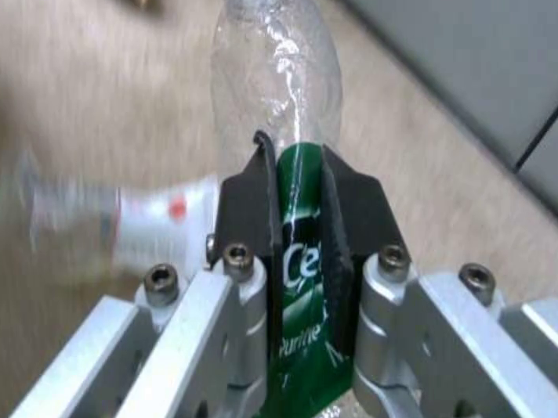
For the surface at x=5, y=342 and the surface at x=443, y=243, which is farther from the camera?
the surface at x=443, y=243
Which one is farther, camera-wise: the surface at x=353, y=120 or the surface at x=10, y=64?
the surface at x=353, y=120
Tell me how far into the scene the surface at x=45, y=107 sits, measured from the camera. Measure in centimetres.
around 30.2 centimetres
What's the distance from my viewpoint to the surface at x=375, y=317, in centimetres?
around 8.8 centimetres
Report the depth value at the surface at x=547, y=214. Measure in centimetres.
around 55.2 centimetres
